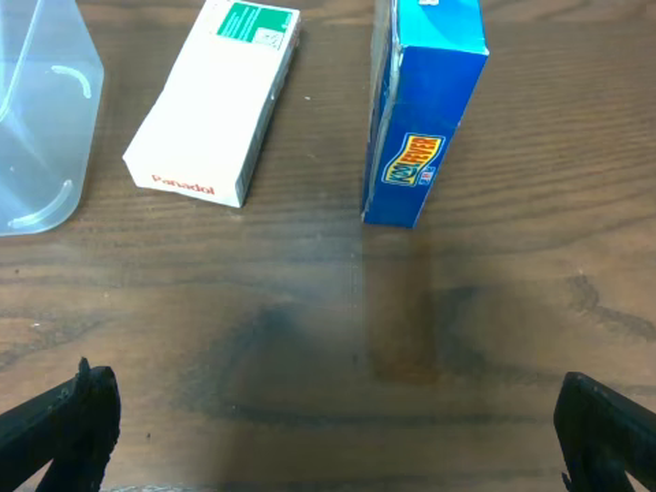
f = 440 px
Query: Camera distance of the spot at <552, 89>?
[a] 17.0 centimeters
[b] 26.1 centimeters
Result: [b] 26.1 centimeters
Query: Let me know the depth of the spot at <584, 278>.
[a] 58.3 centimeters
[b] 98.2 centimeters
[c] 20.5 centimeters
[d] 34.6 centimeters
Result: [c] 20.5 centimeters
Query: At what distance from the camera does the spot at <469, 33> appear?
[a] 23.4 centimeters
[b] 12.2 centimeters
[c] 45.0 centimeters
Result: [b] 12.2 centimeters
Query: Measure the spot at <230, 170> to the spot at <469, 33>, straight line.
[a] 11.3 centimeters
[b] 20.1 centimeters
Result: [a] 11.3 centimeters
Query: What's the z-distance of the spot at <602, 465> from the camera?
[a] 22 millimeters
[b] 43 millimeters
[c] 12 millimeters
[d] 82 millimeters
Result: [d] 82 millimeters
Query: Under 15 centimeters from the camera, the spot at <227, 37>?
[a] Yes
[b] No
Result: [b] No
